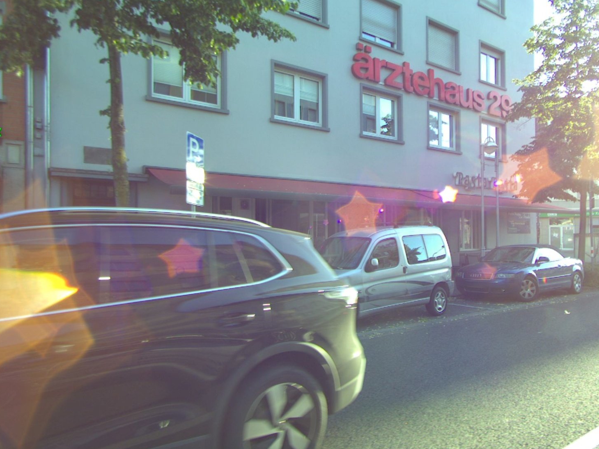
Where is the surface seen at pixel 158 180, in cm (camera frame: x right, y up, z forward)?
(-334, 100, 953)

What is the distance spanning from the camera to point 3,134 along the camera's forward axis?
7774 millimetres

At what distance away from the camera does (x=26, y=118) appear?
7.91 meters

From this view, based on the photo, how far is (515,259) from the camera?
10.3 meters

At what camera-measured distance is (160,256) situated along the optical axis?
2.30 metres

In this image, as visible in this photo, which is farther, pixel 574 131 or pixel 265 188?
pixel 574 131

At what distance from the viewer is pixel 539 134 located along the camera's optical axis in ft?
48.5

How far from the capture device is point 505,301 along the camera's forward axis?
9355mm

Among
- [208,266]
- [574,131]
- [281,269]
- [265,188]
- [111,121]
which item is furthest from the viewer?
[574,131]

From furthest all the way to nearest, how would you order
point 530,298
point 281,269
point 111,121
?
point 530,298 → point 111,121 → point 281,269

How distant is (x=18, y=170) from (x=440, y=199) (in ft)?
35.9

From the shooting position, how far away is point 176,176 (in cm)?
862

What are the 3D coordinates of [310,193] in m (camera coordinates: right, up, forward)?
(0.26, 0.72, 9.60)

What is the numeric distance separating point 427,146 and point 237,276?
1324 centimetres

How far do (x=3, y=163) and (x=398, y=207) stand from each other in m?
11.3

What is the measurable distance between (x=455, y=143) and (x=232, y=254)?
1489cm

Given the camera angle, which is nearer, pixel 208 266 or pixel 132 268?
pixel 132 268

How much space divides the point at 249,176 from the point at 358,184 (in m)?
3.86

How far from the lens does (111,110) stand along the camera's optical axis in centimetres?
578

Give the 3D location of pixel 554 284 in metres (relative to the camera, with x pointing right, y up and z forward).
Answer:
(6.71, -1.52, 10.75)

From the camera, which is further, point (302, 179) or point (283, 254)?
point (302, 179)

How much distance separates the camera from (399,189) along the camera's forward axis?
13.2m

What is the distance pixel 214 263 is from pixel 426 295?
5.38 m
